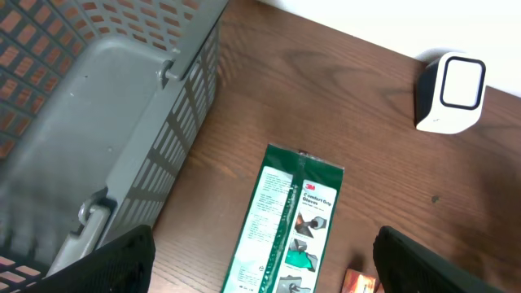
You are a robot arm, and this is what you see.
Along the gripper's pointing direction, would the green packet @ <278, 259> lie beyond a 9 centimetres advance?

Yes

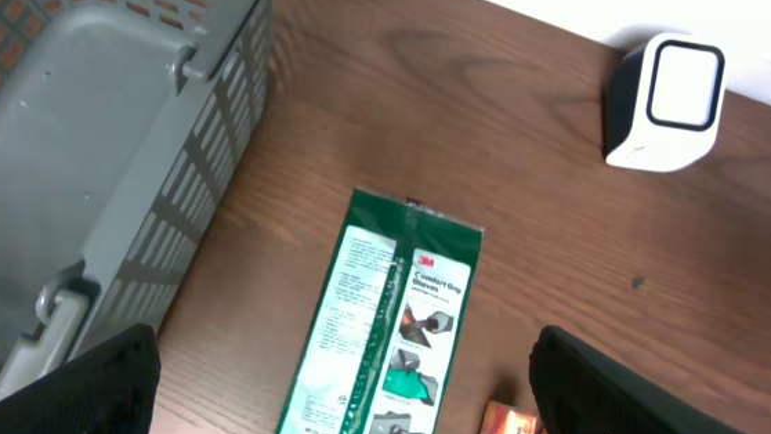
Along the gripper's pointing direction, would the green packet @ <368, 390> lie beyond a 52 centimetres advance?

No

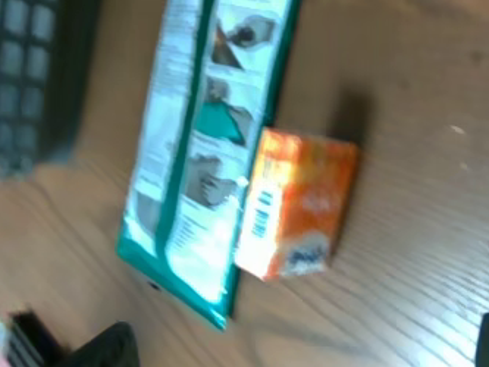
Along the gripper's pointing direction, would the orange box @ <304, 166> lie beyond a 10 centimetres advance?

Yes

